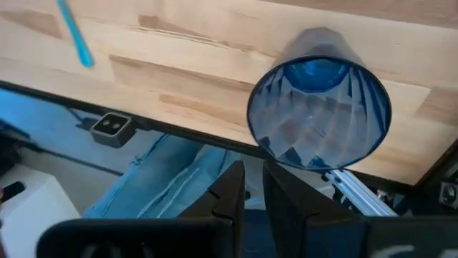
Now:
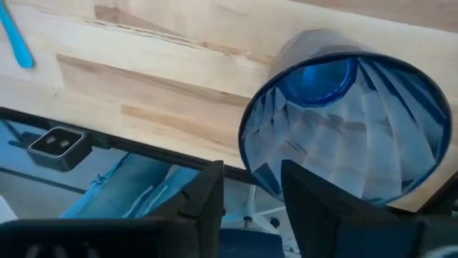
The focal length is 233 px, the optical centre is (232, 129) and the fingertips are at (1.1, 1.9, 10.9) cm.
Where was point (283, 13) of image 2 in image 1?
[289, 15]
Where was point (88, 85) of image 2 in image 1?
[133, 79]
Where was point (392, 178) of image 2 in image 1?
[362, 149]
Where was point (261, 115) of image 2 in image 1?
[266, 99]
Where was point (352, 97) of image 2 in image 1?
[345, 84]
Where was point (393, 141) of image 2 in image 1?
[367, 119]
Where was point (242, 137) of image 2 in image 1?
[250, 117]
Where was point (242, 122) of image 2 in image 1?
[249, 105]
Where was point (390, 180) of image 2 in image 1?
[360, 151]
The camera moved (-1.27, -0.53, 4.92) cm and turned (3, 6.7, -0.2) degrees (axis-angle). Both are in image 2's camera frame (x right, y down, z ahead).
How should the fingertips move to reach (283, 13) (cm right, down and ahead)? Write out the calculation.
Match in image 1: (289, 15)
Lens distortion: small
With the camera's turn undone = (289, 15) rotated by (-3, -6.7, 0.2) degrees = (260, 32)
Shift in x = 260 - 283 = -23 px
Pixels from centre = 260 - 232 = 28 px
Depth = (focal length × move right - pixels from centre × move ahead) / shift = (233 × (-1.27) - 28 × 4.92) / (-23) = (-295.91 - 137.76) / (-23) = -433.67 / (-23) = 18.9 cm
Right of the camera = (x - centre x) × depth / focal length = (283 - 232) × 18.9 / 233 = 4.1 cm
Down from the camera = (y - centre y) × depth / focal length = (13 - 129) × 18.9 / 233 = -9.4 cm
Offset = (right, down, depth) - fingertips = (4.1, -9.4, 18.9) - (1.1, 1.9, 10.9) = (3.0, -11.3, 8.0) cm
Would closing now pinch that exact spot? no
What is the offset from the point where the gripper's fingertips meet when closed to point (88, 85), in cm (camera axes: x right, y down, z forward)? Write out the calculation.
Match in image 1: (133, 79)
Lens distortion: small, but the point shifts too little to triangulate reliably
Estimated depth ≈ 26.1 cm
Right of the camera ≈ -16.4 cm
Down from the camera ≈ -5.0 cm
Offset = (right, down, depth) - fingertips = (-16.4, -5.0, 26.1) - (1.1, 1.9, 10.9) = (-17.5, -6.9, 15.2) cm
Would closing now pinch that exact spot? no
